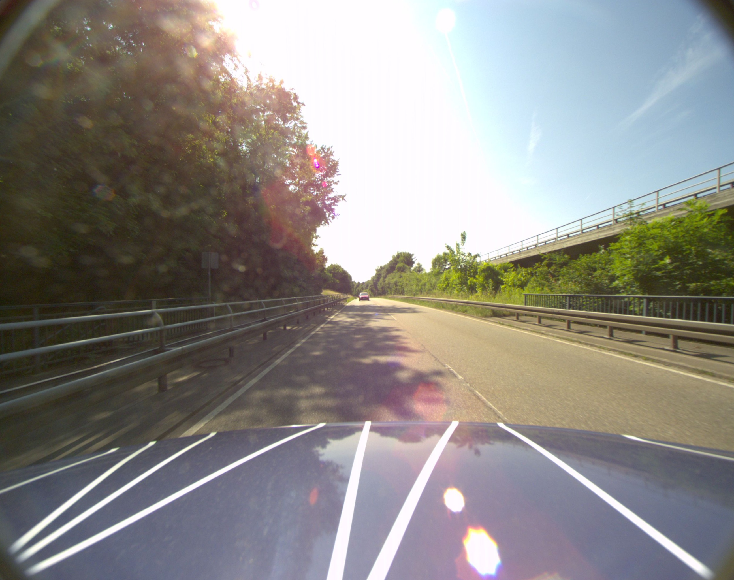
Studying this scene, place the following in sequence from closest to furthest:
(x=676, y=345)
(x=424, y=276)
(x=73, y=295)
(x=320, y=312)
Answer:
1. (x=676, y=345)
2. (x=73, y=295)
3. (x=320, y=312)
4. (x=424, y=276)

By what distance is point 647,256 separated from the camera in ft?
23.5

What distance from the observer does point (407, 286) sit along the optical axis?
48.0 m

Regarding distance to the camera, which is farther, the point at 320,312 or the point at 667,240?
the point at 320,312

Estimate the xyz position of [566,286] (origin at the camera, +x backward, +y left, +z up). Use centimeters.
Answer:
(-1065, -818, 25)

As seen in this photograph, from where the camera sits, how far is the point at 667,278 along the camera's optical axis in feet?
22.6

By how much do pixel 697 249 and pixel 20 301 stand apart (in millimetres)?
20248

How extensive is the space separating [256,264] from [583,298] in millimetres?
16807

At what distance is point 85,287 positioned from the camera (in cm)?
1193

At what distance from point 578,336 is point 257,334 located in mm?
8661

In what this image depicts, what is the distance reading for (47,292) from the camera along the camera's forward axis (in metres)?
9.47

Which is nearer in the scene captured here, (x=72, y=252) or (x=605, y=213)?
(x=72, y=252)

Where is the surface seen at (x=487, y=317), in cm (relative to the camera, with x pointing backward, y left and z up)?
(-1193, -551, -115)

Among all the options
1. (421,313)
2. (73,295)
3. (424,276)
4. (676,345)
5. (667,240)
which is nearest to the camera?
(676,345)

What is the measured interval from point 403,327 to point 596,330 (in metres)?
6.19

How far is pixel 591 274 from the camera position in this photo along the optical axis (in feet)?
33.3

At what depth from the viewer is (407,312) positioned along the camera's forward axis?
1710 cm

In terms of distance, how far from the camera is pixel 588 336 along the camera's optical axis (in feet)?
23.7

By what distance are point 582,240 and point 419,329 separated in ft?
51.0

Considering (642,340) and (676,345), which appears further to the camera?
(642,340)

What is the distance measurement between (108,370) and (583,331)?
39.9 ft

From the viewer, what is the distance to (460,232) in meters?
26.3

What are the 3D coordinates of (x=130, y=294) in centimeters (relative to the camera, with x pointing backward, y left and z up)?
(-1321, 1217, -11)
